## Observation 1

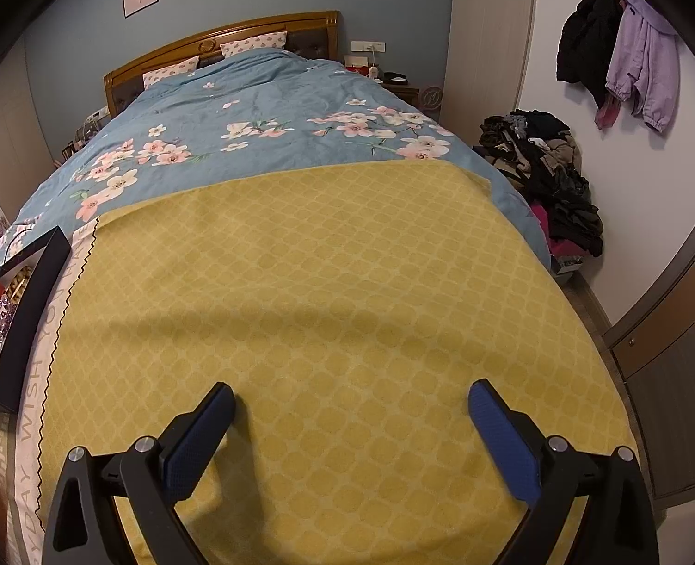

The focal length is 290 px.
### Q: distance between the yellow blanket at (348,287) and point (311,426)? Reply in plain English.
approx 6.8 cm

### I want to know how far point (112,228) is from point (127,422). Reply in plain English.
~18.3 cm

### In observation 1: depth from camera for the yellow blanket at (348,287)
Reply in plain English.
Approximately 14.0 cm.

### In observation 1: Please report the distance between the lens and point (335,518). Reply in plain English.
Approximately 7.5 cm.

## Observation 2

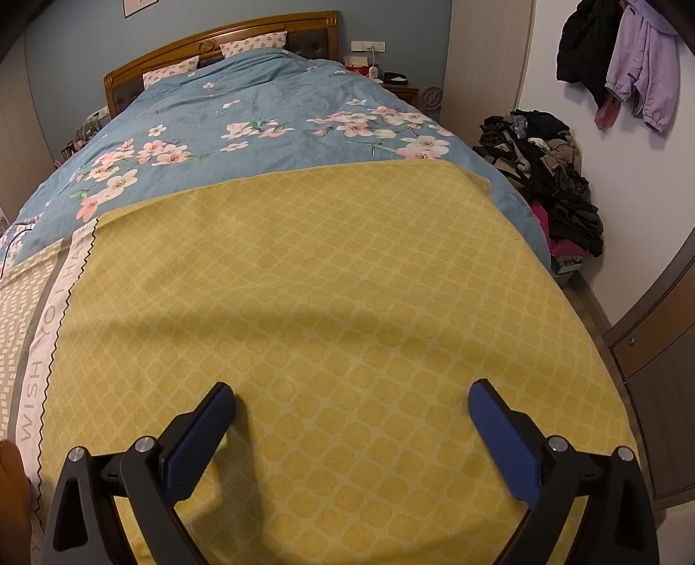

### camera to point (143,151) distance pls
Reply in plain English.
About 52.9 cm from the camera.

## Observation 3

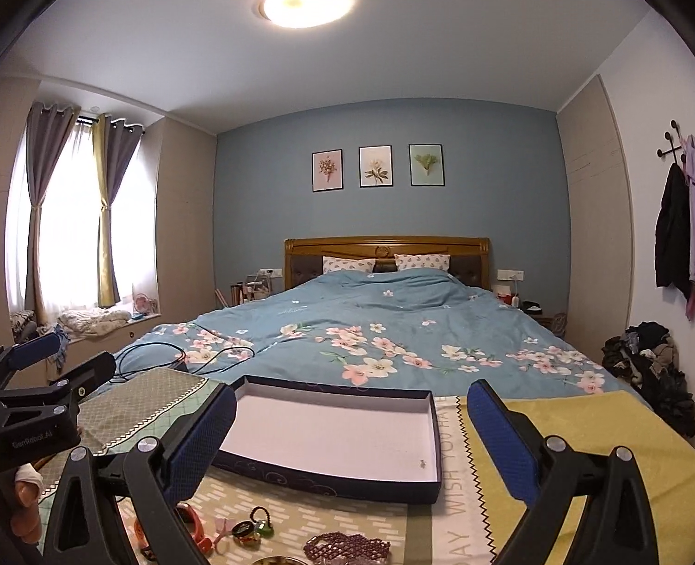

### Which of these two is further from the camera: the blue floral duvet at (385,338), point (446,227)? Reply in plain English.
Point (446,227) is the farther one.

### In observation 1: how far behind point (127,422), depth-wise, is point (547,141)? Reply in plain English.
Just about 81.9 cm.

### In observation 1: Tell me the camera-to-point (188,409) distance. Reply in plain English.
Maybe 10.1 cm.

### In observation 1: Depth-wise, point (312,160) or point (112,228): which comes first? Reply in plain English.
Point (112,228) is nearer.

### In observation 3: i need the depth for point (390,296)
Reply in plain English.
About 175.6 cm.

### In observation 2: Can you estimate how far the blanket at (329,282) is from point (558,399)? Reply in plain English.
About 12.8 cm, straight-line.

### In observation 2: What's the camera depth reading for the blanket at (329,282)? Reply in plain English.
Approximately 14.2 cm.

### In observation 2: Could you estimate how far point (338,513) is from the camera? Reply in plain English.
Estimated at 7.7 cm.

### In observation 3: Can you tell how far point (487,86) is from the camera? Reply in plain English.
182.7 cm, roughly.

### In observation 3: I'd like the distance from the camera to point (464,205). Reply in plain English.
226.3 cm.

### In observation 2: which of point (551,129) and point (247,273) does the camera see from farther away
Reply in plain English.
The more distant is point (551,129).

